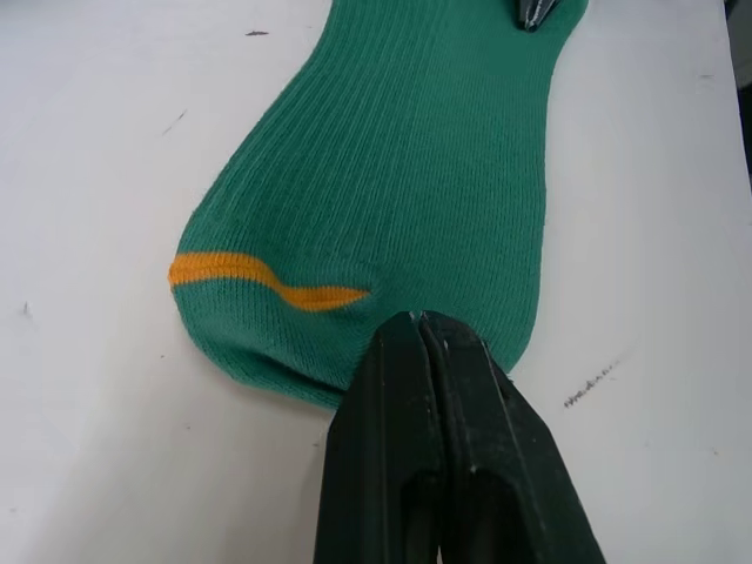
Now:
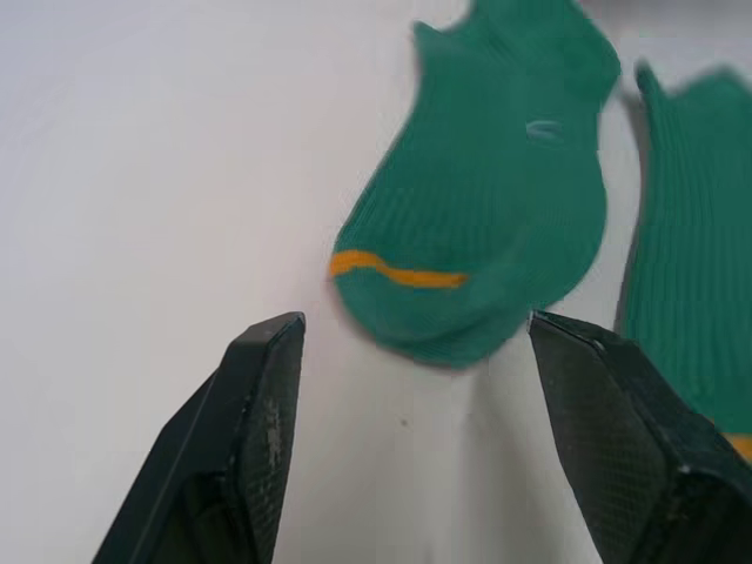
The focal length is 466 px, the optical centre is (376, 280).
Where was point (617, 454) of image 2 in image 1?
on the gripper
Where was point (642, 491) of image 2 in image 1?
on the gripper
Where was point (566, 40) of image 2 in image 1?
out of view
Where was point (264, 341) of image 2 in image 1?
on the gripper
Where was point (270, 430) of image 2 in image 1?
on the gripper
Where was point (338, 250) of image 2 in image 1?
moved
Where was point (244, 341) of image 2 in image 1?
on the gripper
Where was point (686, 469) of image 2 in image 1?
on the gripper
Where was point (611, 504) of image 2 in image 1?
on the gripper
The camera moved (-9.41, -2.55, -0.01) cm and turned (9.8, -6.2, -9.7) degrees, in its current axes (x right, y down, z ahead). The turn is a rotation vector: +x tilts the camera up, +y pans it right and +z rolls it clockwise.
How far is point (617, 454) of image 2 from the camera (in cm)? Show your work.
Match in image 1: it moves with the camera, so can't triangulate
Depth by eye ~ 6.6 cm
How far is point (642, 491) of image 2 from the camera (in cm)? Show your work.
Match in image 1: it moves with the camera, so can't triangulate
Depth by eye ~ 6.0 cm
